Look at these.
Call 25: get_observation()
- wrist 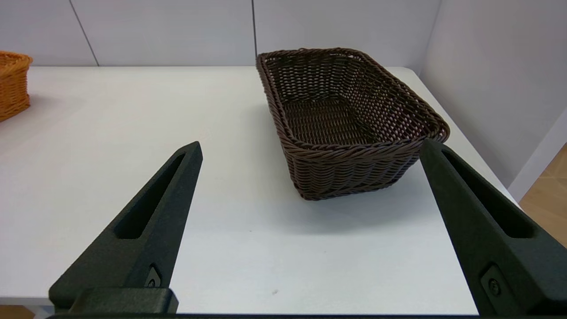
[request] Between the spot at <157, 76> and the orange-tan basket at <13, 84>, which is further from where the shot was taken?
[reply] The spot at <157, 76>, by depth.
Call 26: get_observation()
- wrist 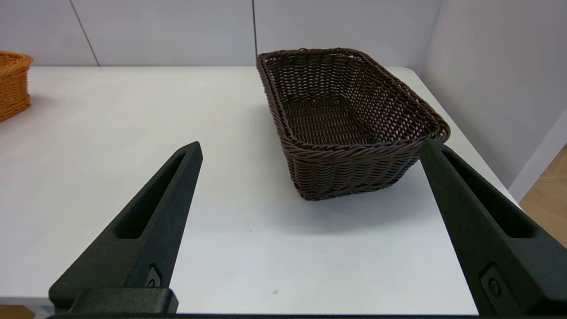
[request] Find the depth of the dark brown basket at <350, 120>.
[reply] 18.8 in, roughly.
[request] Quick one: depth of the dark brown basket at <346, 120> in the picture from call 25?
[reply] I'd estimate 18.8 in.
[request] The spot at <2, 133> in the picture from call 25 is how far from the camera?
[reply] I'd estimate 19.1 in.
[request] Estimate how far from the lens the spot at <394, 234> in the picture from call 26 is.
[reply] I'd say 12.0 in.
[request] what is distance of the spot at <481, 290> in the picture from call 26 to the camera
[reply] Depth: 3.2 in.
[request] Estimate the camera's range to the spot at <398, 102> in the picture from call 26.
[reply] It's roughly 15.3 in from the lens.
